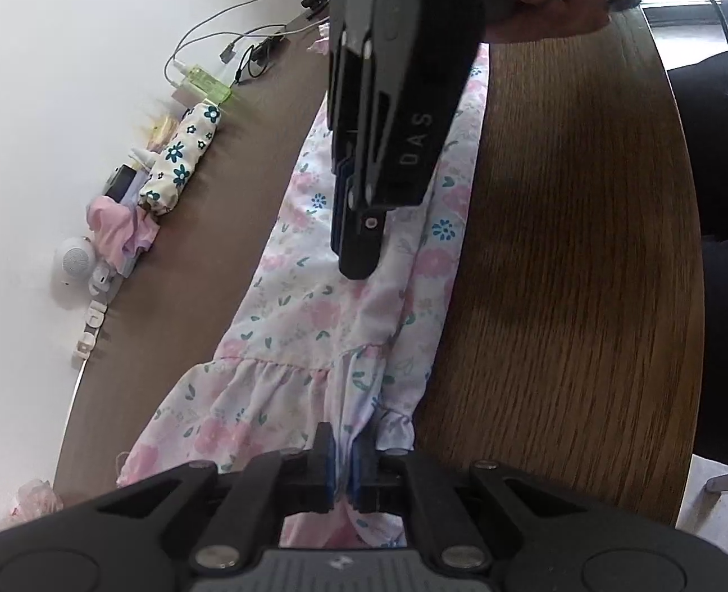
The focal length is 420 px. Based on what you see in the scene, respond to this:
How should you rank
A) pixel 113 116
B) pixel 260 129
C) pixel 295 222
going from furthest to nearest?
pixel 113 116, pixel 260 129, pixel 295 222

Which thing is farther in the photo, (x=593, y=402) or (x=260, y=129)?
(x=260, y=129)

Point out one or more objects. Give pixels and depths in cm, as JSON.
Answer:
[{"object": "white round speaker", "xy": [74, 261], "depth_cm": 56.0}, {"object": "floral pouch", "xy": [181, 162], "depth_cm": 53.5}, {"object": "brown wooden table", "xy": [567, 266], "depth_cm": 14.2}, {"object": "long floral garment", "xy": [309, 316], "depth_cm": 19.6}, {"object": "pink cloth", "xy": [117, 224], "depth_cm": 55.8}]

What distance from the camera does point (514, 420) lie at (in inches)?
5.13

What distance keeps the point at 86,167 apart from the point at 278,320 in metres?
0.68

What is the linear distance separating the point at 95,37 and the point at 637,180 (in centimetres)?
93.3

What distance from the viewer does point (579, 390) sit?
0.12 metres

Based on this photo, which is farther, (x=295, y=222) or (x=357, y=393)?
(x=295, y=222)

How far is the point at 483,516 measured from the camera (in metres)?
0.07

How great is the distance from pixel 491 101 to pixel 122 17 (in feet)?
2.85

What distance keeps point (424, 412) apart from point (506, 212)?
91mm

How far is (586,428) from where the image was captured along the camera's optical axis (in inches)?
4.47

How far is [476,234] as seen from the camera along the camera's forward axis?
6.96 inches

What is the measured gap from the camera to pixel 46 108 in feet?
1.81

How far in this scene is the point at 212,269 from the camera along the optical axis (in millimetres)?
349

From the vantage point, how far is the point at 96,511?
60 millimetres

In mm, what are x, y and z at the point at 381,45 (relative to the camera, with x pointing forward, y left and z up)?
(91, -5, 63)

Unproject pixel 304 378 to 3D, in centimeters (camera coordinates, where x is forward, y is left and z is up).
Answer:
(17.7, 2.6, -3.6)
